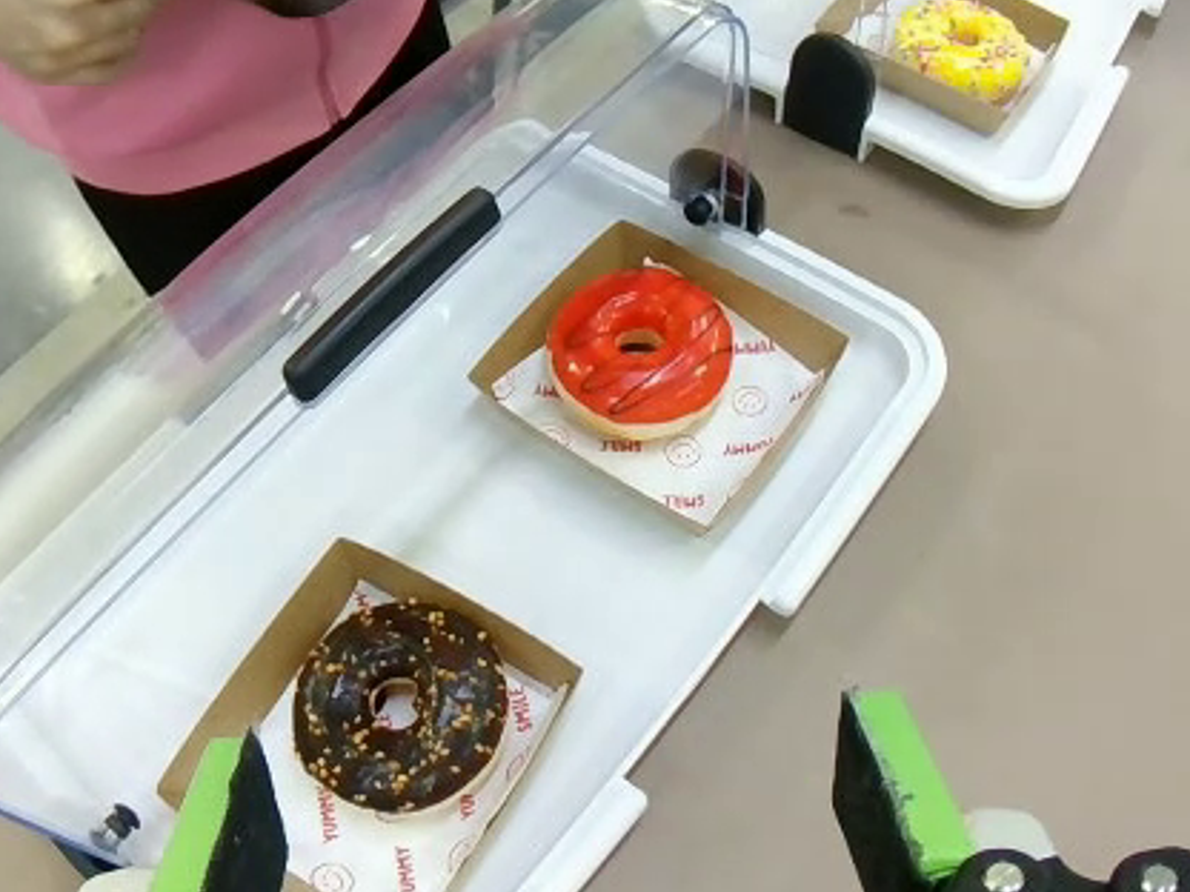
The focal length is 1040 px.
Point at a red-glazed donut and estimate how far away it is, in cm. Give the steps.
Position in the image: (639, 341)
Opposite edges: (553, 376), (731, 331)
Size in the image = sqrt((731 - 553)**2 + (376 - 331)**2) = 184 px
Physical size ~ 9.0 cm
Distance = focal length * physical size / size in the image = 1040 * 9.0 / 184 = 50.9 cm
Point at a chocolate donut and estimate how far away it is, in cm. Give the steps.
Position in the image: (393, 770)
Opposite edges: (382, 811), (417, 602)
Size in the image = sqrt((417 - 382)**2 + (811 - 602)**2) = 212 px
Physical size ~ 9.0 cm
Distance = focal length * physical size / size in the image = 1040 * 9.0 / 212 = 44.2 cm
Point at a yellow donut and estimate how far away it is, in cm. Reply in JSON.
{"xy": [959, 41], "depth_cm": 61.0}
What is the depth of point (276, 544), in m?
0.50
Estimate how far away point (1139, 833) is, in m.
0.38
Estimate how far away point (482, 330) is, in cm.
55.2
